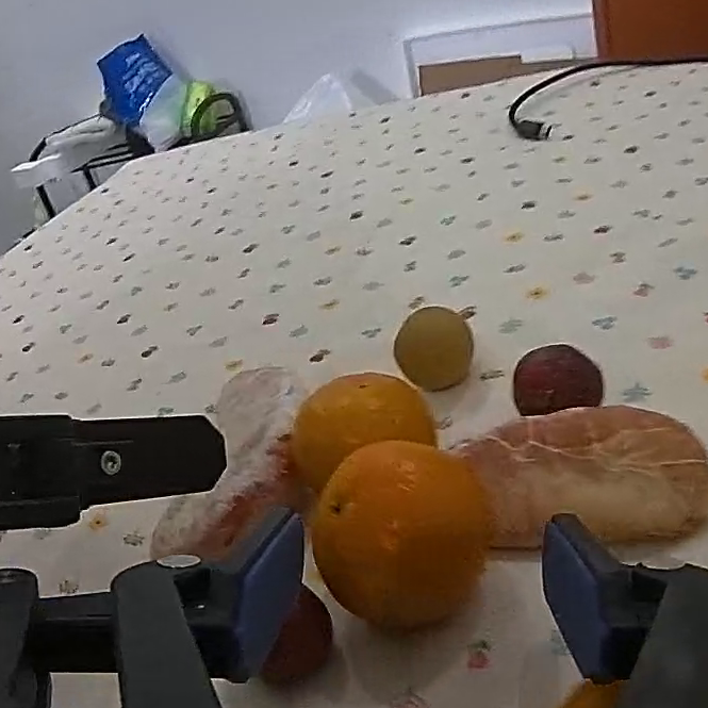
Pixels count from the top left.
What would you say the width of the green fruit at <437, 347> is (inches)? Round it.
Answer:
I'd say 1 inch.
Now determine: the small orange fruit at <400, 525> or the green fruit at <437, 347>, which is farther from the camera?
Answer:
The green fruit, by depth.
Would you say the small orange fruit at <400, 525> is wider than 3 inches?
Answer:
No.
